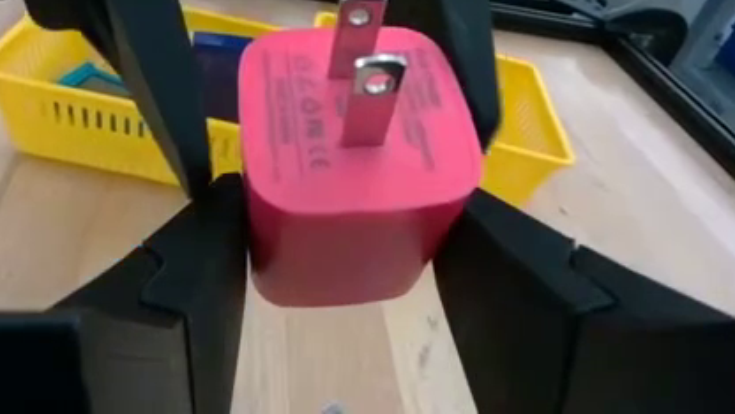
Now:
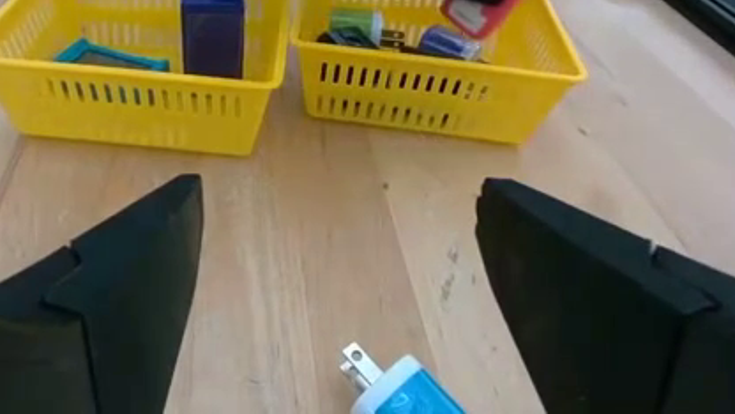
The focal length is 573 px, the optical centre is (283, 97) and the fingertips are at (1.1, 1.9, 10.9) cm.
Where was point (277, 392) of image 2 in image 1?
out of view
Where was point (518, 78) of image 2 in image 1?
[505, 153]
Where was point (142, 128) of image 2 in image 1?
[140, 159]
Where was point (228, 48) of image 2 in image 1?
[232, 92]
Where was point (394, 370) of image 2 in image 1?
out of view
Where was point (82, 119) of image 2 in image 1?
[81, 143]
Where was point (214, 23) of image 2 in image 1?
[223, 66]
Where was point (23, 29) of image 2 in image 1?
[33, 48]
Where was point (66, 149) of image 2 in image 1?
[61, 171]
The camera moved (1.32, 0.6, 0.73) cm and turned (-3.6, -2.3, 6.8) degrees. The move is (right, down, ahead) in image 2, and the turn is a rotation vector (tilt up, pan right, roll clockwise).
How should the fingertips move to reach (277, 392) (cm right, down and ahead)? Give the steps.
Same point in image 1: out of view, so can't triangulate
Depth by eye ≈ 20.6 cm
Right of the camera = (x - centre x) * depth / focal length = (277 - 283) * 20.6 / 573 = -0.2 cm
Down from the camera = (y - centre y) * depth / focal length = (392 - 97) * 20.6 / 573 = 10.6 cm
From the fingertips = (right, down, depth) - fingertips = (-0.2, 10.6, 20.6) - (1.1, 1.9, 10.9) = (-1.3, 8.7, 9.7) cm
Between the fingers? no
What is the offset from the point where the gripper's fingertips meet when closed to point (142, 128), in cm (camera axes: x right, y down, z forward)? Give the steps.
Same point in image 1: (140, 159)
Lens distortion: small
Without the rotation = (140, 159) rotated by (3.6, 2.3, -6.8) degrees = (171, 137)
Shift in x = 171 - 142 = 29 px
Pixels from centre = 171 - 283 = -112 px
Depth = (focal length * move right - pixels from centre * move ahead) / shift = (573 * 1.32 - (-112) * 0.73) / 29 = (756.36 - (-81.76)) / 29 = 838.12 / 29 = 28.9 cm
Right of the camera = (x - centre x) * depth / focal length = (142 - 283) * 28.9 / 573 = -7.1 cm
Down from the camera = (y - centre y) * depth / focal length = (128 - 97) * 28.9 / 573 = 1.6 cm
From the fingertips = (right, down, depth) - fingertips = (-7.1, 1.6, 28.9) - (1.1, 1.9, 10.9) = (-8.2, -0.3, 18.0) cm
Between the fingers? no
